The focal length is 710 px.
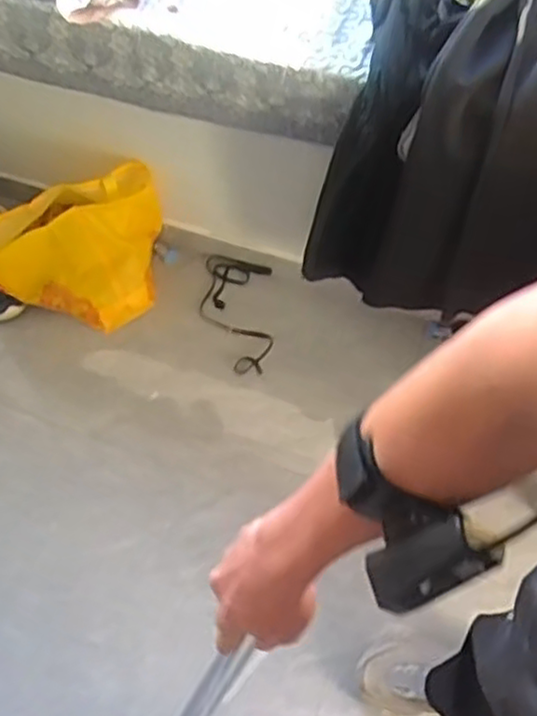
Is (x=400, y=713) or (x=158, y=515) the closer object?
(x=400, y=713)

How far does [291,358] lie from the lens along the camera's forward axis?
1424 mm

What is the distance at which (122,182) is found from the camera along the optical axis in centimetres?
128.6

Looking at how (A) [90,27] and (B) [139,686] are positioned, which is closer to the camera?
(A) [90,27]

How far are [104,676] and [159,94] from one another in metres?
0.945

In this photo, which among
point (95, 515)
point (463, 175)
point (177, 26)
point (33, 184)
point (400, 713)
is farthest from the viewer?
point (33, 184)

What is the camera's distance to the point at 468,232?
2.713 feet

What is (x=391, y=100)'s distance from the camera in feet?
2.883

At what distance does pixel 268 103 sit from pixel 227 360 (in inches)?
23.87

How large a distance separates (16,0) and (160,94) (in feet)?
0.788

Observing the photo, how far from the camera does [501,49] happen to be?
0.842 metres

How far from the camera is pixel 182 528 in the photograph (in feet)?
4.272

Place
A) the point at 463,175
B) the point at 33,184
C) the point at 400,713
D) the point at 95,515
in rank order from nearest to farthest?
the point at 463,175
the point at 400,713
the point at 95,515
the point at 33,184

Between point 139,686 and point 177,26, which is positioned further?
point 139,686

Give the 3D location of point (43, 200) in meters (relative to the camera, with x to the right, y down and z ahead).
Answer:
(-0.410, -0.287, 1.259)

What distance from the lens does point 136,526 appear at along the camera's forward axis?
4.249 ft

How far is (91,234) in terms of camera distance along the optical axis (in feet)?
4.287

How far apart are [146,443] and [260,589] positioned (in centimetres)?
86.0

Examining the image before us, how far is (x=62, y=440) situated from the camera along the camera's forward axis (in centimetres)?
135.1

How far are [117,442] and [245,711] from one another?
1.641ft

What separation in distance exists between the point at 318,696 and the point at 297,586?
835 mm

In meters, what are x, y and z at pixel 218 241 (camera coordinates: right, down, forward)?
(-0.103, -0.240, 1.445)

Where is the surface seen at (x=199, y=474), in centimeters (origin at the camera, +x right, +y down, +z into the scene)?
(-13.0, 21.5, 132.6)
